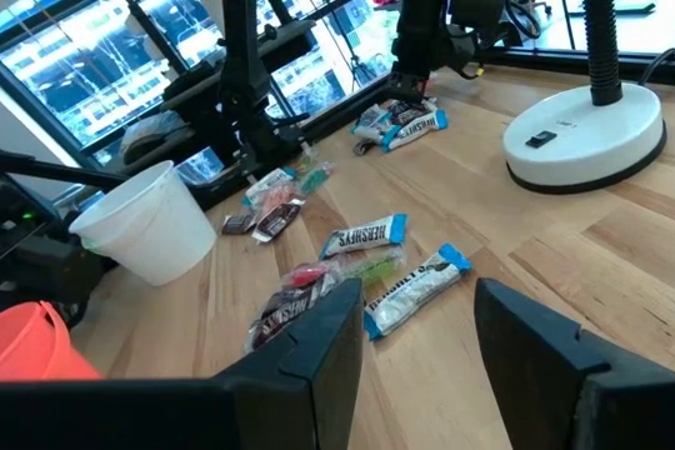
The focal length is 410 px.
Question: How far is the candy at pixel 388,311 from the end of the gripper fingers? I need it in centimetres. Digits only.
Answer: 18.7

